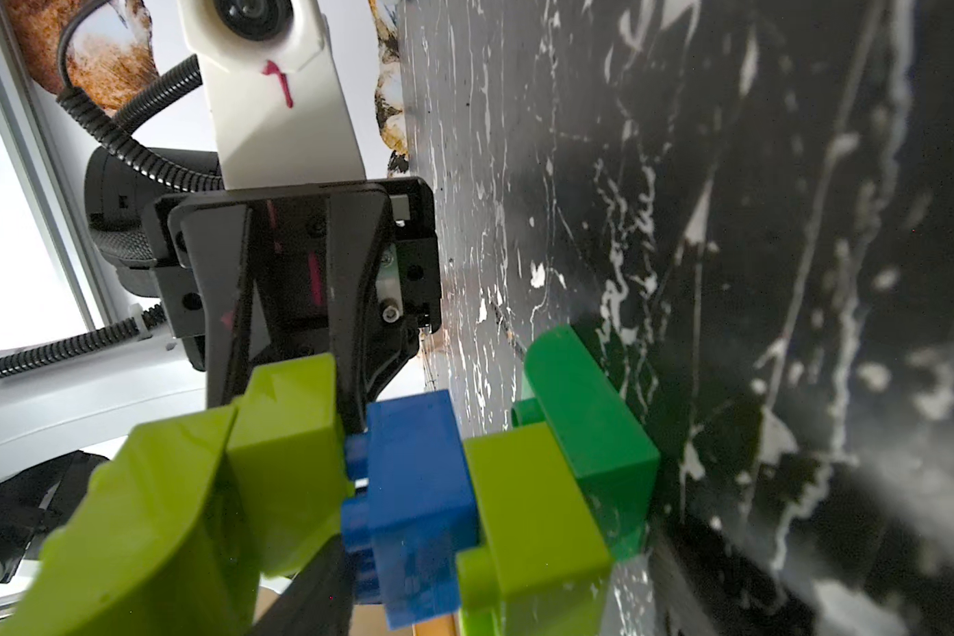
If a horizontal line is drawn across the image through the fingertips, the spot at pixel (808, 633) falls below it.
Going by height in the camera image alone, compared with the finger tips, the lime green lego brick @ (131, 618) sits lower.
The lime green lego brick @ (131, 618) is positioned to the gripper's left.
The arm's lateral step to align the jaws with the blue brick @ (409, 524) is 2 centimeters to the left.
